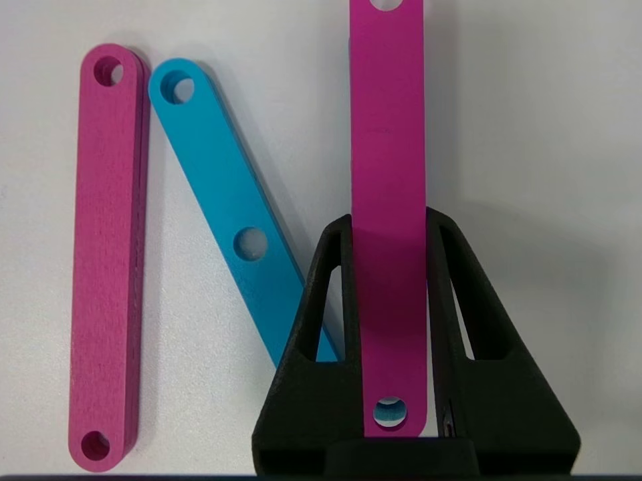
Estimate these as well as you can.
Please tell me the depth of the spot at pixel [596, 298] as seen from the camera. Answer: 12.0 cm.
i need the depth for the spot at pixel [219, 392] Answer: 13.6 cm.
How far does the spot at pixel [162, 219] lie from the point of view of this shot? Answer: 13.8 cm.
